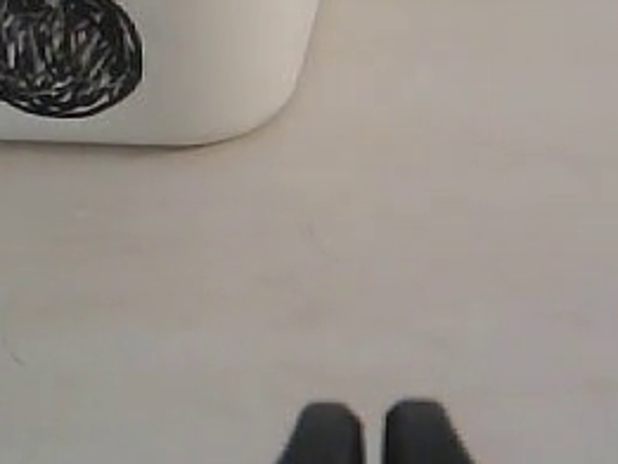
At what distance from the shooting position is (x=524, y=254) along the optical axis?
41.4 centimetres

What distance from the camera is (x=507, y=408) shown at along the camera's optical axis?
0.35 m

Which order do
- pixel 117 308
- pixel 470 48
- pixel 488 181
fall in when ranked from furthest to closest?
pixel 470 48 > pixel 488 181 > pixel 117 308

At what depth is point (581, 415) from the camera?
0.35m

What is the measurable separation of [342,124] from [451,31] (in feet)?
0.31

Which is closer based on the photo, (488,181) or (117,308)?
(117,308)

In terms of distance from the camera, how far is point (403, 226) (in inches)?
16.94

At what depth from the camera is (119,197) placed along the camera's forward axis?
45.6 centimetres

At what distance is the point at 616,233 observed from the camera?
420mm

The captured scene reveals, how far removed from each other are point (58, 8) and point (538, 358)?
8.51 inches

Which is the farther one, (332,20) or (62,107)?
(332,20)

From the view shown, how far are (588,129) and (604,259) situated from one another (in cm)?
8.5

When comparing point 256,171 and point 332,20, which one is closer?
point 256,171

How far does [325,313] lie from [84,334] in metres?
0.08

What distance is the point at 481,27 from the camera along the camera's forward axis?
21.59 inches

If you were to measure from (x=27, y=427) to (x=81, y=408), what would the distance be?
0.02 meters

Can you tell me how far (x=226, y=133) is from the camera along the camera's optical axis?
1.558ft

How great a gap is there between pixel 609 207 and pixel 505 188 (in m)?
0.04

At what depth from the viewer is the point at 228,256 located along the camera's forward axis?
1.388 feet

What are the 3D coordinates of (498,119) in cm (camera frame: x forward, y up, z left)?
(48.4, 4.7, -8.0)

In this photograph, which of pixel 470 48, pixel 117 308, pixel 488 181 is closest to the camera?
pixel 117 308

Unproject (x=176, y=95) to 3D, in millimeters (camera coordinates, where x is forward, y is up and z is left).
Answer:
(458, 53, 52)

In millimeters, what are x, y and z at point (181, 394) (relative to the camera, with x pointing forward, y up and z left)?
(371, -50, 39)
